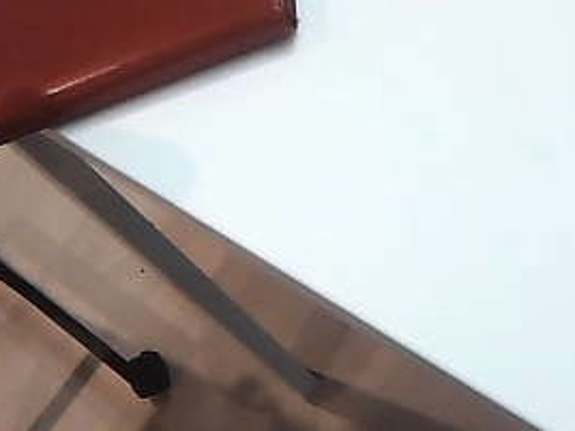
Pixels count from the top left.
camera depth of point (31, 427) (meters) = 1.385
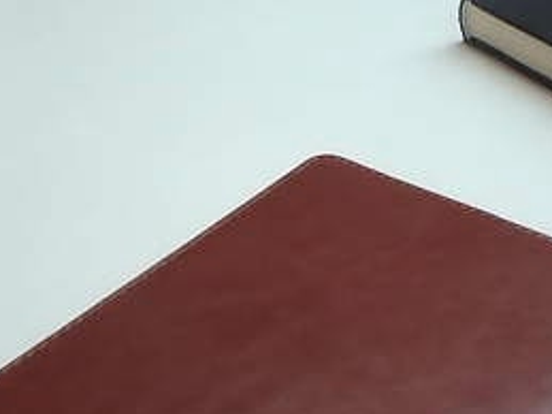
camera depth of point (45, 99) (meters) = 0.476
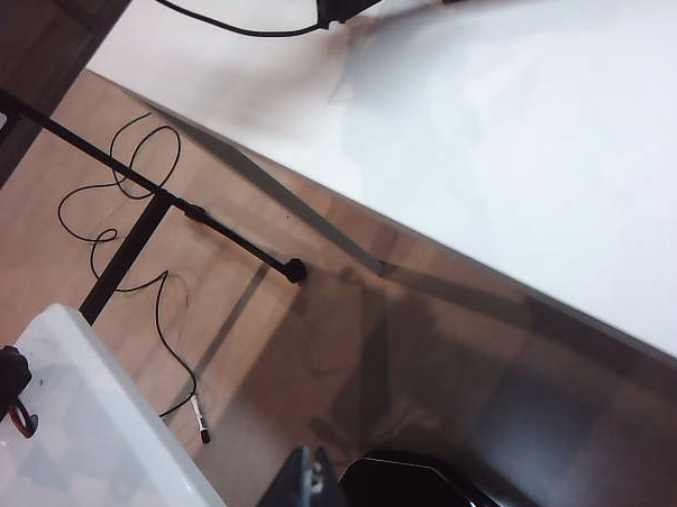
camera depth of point (335, 149) (meters) = 0.397
